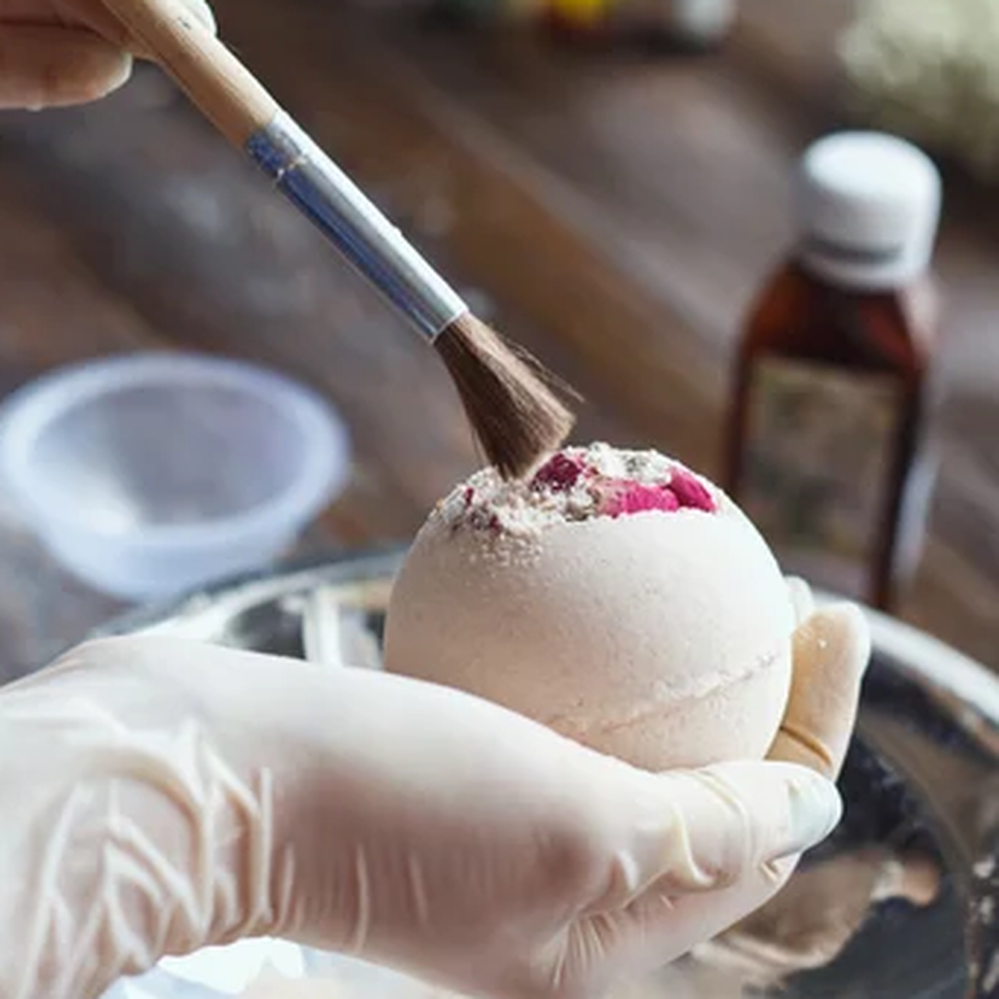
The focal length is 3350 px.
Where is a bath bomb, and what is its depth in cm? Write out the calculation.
Location: (602, 607)
Edge pixels: (411, 555), (789, 660)
Size in the image = sqrt((789 - 411)^2 + (660 - 555)^2) = 392 px
Actual size ≈ 6.7 cm
Depth = focal length * actual size / size in the image = 3350 * 6.7 / 392 = 57.3 cm
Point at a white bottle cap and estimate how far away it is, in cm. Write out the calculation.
Location: (868, 209)
Edge pixels: (859, 133), (877, 288)
Size in the image = sqrt((877 - 859)^2 + (288 - 133)^2) = 156 px
Actual size ≈ 3.4 cm
Depth = focal length * actual size / size in the image = 3350 * 3.4 / 156 = 73.0 cm
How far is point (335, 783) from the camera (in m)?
0.544
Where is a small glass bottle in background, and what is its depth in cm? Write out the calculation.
Location: (845, 373)
Edge pixels: (827, 584), (868, 133)
Size in the image = sqrt((868 - 827)^2 + (584 - 133)^2) = 453 px
Actual size ≈ 10.2 cm
Depth = focal length * actual size / size in the image = 3350 * 10.2 / 453 = 75.4 cm
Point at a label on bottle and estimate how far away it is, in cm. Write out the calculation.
Location: (821, 467)
Edge pixels: (812, 364), (836, 593)
Size in the image = sqrt((836 - 812)^2 + (593 - 364)^2) = 230 px
Actual size ≈ 5.2 cm
Depth = focal length * actual size / size in the image = 3350 * 5.2 / 230 = 75.7 cm
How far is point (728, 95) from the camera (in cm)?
99.6
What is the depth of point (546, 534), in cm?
57.4
